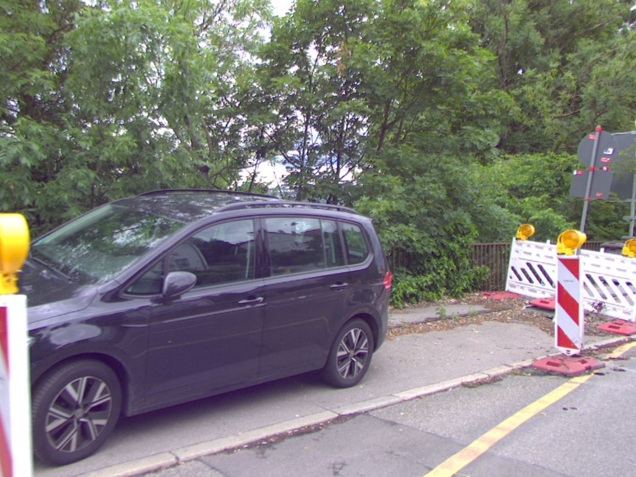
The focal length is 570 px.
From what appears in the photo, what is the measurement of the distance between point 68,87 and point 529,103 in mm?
15688

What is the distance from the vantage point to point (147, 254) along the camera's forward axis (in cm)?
378

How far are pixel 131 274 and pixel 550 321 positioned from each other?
732 cm

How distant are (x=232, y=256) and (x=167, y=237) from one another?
1033 mm

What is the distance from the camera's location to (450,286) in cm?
1072

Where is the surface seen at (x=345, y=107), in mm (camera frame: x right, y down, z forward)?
(410, -1975, 9145)

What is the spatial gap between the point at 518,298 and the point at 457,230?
152 cm

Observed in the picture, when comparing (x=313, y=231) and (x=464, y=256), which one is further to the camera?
(x=464, y=256)

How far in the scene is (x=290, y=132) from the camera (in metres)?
12.9

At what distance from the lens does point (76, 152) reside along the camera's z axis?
22.3ft

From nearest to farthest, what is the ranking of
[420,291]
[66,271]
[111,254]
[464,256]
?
[66,271] < [111,254] < [420,291] < [464,256]

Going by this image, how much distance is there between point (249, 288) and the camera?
4.27 metres

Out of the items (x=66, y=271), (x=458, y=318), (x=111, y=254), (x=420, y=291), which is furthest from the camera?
(x=420, y=291)

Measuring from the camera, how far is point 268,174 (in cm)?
1301

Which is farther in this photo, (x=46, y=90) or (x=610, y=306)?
(x=610, y=306)

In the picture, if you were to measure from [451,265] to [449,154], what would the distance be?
1.88 m

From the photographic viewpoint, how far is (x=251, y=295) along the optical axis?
4.31 meters

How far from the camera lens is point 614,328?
916cm

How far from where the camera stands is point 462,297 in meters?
10.4

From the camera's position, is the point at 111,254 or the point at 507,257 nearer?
the point at 111,254

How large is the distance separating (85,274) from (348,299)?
247 cm

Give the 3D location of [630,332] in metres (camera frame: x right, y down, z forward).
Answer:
(4.36, 1.27, 9.07)

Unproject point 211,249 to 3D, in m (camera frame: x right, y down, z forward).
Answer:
(-1.00, 0.10, 5.28)
